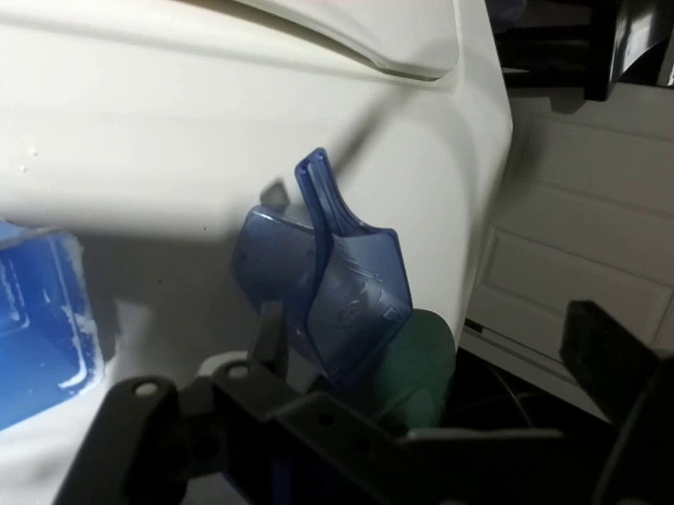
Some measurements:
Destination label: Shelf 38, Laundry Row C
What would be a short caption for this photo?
Gripper near a blue scoop on a white surface
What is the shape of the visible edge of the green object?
Rounded
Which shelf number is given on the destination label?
Shelf 38
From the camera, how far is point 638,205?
1421 millimeters
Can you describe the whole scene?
A translucent blue plastic scoop lies on a glossy white surface that looks like the top of an appliance, with a green object next to it and part of a blue container at the left. Black gripper parts reach in from the bottom and right. A white paneled door and some dark items are in the background.
